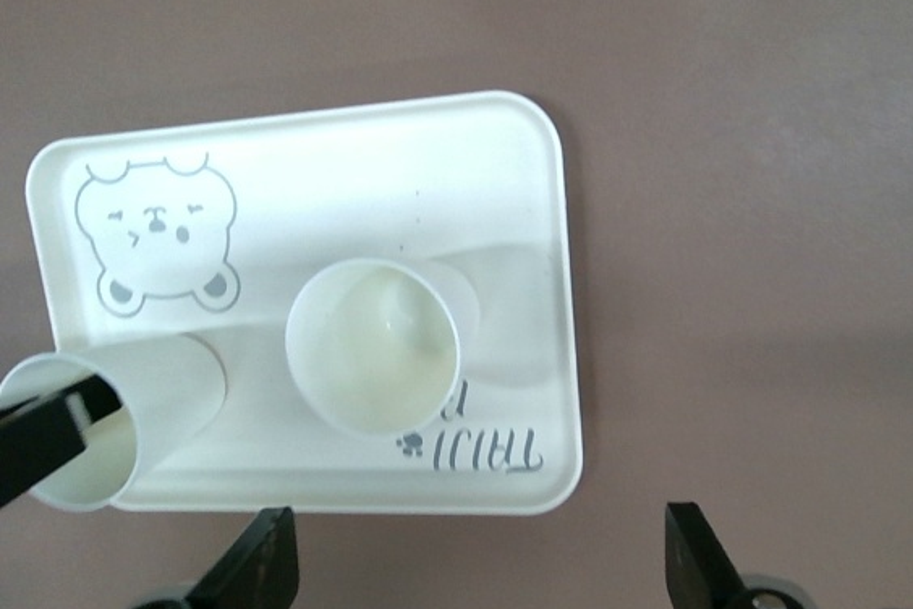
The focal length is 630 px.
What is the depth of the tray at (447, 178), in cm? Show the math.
Real size ≈ 22.1 cm
Edge pixels: (287, 116), (332, 510)
Size in the image = √((332 - 287)² + (510 - 116)²) = 397 px
Distance = focal length · real size / size in the image = 630 · 22.1 / 397 = 35.1 cm
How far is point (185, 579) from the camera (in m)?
0.39
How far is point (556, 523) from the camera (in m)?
0.34
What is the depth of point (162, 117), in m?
0.35
